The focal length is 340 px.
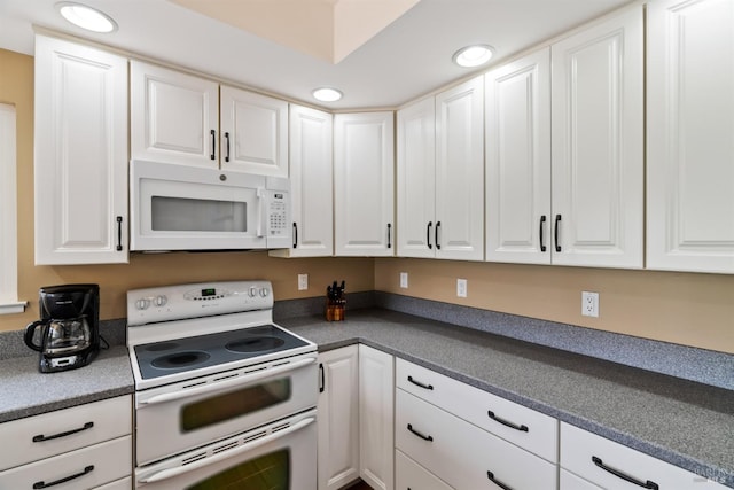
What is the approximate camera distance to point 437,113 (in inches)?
76.6

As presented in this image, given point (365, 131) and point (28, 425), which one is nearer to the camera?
point (28, 425)

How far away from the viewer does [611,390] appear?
4.01 ft

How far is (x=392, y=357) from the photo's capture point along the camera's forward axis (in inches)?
68.7

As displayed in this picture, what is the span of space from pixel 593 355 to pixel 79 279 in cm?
246

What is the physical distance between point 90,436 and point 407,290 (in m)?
1.88

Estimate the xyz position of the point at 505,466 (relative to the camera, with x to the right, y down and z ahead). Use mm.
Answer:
(505, 809, 1259)

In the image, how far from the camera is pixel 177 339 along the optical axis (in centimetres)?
182

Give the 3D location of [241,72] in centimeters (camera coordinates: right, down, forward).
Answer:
(-65, -89, 178)

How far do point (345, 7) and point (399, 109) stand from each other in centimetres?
70

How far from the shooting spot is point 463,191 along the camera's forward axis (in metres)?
1.81

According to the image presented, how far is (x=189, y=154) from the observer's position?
67.9 inches

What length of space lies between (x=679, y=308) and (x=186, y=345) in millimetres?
2184

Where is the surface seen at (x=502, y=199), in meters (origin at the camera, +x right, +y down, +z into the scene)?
(0.64, -0.22, 1.63)

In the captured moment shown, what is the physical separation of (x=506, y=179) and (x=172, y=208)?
1599 mm

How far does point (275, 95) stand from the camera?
202 cm

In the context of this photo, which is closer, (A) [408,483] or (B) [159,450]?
(B) [159,450]

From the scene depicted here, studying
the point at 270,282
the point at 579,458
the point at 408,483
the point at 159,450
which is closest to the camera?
the point at 579,458

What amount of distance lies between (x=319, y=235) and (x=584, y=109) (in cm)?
150

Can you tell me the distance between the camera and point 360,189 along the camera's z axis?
7.35 ft

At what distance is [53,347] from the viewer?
4.62ft

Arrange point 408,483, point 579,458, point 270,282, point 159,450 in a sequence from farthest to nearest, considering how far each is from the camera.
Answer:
point 270,282 > point 408,483 > point 159,450 > point 579,458

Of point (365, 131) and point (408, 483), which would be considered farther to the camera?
point (365, 131)
